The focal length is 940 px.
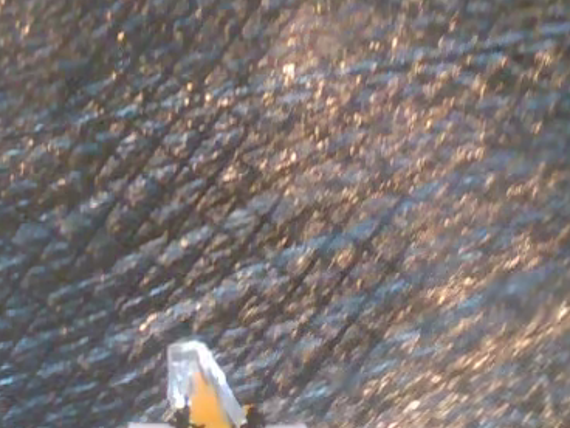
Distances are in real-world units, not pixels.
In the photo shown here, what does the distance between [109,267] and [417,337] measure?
0.088 meters

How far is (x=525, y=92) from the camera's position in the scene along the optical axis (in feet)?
0.839

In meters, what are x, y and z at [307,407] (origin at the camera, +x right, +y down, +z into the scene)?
(0.006, 0.055, 0.267)

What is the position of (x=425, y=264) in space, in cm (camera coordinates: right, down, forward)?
(3.8, 1.4, 26.2)

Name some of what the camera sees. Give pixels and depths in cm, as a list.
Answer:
- black bubble-wrap mat (181,107): 25.2 cm

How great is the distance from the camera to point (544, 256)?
0.263m

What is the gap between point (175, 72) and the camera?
25.1 centimetres

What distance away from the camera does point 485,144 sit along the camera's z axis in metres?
0.257

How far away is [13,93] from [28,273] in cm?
4.9

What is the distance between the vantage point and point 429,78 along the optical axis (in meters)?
0.254

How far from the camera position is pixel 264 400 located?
0.872ft

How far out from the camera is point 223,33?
0.820ft

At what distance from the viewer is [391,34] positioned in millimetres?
252

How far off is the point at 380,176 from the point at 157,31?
0.071 m

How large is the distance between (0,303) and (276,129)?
90 mm
